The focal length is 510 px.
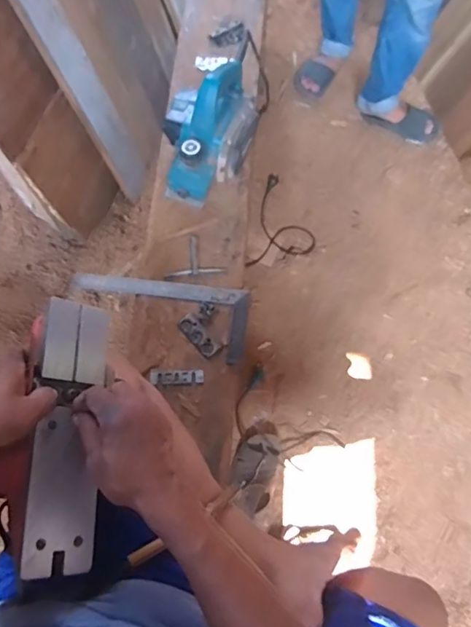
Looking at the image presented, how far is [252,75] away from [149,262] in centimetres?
46.2

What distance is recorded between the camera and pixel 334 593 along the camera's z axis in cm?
69.8

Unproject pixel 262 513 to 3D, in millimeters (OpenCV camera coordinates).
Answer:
(65, 502, 1301)

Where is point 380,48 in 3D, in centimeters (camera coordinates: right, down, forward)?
(42.2, -77.9, 153.8)

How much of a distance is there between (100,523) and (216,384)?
0.28 meters

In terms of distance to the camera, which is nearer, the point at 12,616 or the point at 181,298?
the point at 12,616

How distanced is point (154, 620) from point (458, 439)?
3.620ft

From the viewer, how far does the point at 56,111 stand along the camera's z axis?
1.20 meters

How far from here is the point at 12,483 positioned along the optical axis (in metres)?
0.50

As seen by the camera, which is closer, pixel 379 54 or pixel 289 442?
pixel 289 442

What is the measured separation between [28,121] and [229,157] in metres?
0.58

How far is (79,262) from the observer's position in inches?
49.82

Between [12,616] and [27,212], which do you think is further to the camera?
[27,212]

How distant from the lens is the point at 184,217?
89.7 cm

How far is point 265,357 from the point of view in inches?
57.29

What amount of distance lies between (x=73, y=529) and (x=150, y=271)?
45.6 centimetres

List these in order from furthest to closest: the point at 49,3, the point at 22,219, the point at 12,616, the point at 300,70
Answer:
1. the point at 300,70
2. the point at 22,219
3. the point at 49,3
4. the point at 12,616

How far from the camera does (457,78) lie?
1734 mm

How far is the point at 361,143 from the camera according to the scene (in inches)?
69.56

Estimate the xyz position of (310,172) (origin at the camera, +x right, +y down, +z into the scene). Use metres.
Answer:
(0.246, -0.467, 1.716)

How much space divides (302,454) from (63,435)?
997mm

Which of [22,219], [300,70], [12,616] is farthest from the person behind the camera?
[300,70]

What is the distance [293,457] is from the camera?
1428 mm
